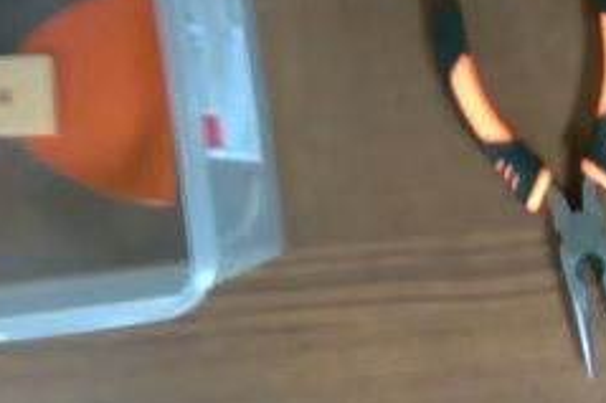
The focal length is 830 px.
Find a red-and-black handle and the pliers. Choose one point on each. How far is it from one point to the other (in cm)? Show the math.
Red-and-black handle: pixel (510, 155), depth ≈ 32.5 cm
Pliers: pixel (579, 221), depth ≈ 32.7 cm
Difference across the image ≈ 3.8 cm
Depth difference = 32.7 - 32.5 = 0.2 cm
Straight-line distance = √(difference across the image² + depth difference²) = √(3.8² + 0.2²) = 3.8 cm
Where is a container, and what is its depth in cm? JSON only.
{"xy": [54, 259], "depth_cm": 39.6}
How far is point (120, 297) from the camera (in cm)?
38.3
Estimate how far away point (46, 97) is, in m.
0.364
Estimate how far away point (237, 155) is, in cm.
30.9
